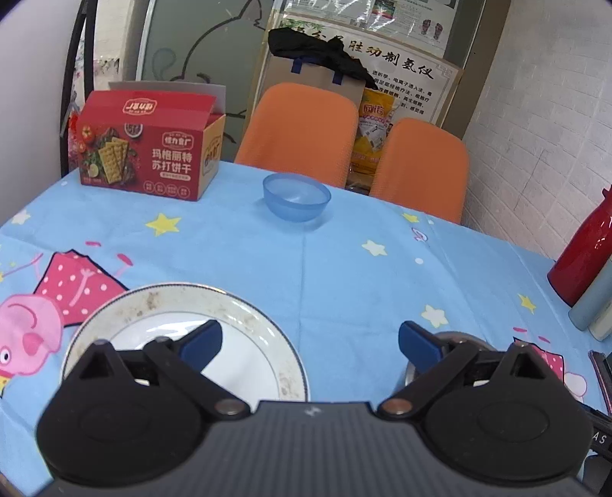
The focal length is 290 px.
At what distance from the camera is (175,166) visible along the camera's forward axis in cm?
34.7

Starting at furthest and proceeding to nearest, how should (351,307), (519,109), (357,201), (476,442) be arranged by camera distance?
(519,109)
(357,201)
(351,307)
(476,442)

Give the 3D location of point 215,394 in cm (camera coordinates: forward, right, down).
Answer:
(6.4, -2.6, 3.6)

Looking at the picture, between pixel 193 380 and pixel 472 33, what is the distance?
1616 mm

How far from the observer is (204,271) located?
0.943 feet

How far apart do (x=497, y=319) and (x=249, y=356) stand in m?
0.35

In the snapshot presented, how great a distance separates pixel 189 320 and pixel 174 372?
0.16 meters

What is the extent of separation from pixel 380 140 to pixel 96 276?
1227 mm

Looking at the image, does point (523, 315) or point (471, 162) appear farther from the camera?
point (471, 162)

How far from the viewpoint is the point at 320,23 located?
99.3 centimetres

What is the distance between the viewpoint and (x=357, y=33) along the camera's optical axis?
1014 mm

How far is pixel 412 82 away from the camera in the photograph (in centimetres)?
113.1

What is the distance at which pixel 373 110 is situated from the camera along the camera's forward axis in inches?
45.67

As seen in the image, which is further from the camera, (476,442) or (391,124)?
(391,124)

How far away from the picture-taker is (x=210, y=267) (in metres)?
0.29

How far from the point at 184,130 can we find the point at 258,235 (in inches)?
6.89

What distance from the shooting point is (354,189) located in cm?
117.7

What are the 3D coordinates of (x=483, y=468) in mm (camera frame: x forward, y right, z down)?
(35, 32, 40)

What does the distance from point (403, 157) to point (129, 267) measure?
0.90m

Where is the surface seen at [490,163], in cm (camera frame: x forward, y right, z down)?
(100.2, 74.3, -38.6)

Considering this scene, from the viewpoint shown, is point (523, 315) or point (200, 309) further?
point (523, 315)

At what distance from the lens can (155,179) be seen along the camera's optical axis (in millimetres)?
355

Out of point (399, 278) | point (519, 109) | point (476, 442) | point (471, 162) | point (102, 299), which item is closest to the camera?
point (476, 442)
